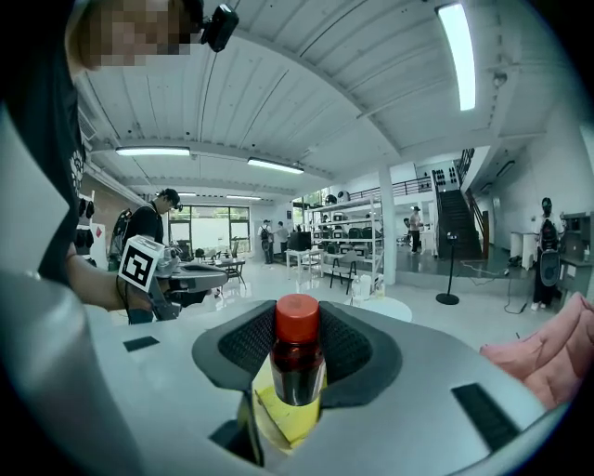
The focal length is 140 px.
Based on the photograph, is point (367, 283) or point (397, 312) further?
point (367, 283)

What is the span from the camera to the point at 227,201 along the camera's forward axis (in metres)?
5.281

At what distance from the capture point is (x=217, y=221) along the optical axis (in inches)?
208.61

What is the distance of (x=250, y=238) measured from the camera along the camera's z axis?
5.485 m

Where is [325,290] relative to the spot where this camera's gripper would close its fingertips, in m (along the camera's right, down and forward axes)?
(0.602, 1.125, 2.730)

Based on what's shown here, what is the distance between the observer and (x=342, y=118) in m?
1.729

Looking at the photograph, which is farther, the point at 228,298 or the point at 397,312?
the point at 228,298

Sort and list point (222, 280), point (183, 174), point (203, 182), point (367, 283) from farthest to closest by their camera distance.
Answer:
point (203, 182)
point (183, 174)
point (367, 283)
point (222, 280)

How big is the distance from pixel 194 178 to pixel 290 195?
3324 millimetres

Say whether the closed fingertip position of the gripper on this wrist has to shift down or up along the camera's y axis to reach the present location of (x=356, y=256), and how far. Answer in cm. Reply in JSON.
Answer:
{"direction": "down", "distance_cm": 39.7}

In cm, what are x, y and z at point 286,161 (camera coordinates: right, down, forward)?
(-25.8, -174.1, 310.6)

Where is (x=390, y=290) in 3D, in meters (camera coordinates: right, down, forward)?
(1.902, 1.138, 2.466)

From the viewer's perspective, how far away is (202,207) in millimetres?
5048

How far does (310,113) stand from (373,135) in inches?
48.76

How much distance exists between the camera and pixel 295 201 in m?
5.520

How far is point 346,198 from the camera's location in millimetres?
3388

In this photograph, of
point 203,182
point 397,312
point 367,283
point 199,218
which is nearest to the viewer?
point 397,312

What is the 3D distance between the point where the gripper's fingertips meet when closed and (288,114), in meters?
2.385

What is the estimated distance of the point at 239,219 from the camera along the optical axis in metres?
5.434

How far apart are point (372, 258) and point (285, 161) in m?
2.887

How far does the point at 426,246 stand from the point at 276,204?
5.987 m

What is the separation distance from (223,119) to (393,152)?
308.6 centimetres

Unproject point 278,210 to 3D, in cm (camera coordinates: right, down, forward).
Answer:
(-72.1, -95.8, 546.3)

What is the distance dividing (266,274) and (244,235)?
2.171 metres

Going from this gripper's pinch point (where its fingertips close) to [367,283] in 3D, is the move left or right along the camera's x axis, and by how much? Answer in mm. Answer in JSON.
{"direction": "right", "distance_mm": 560}

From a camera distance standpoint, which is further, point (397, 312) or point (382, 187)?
point (382, 187)

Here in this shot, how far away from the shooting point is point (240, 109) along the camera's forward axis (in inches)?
57.68
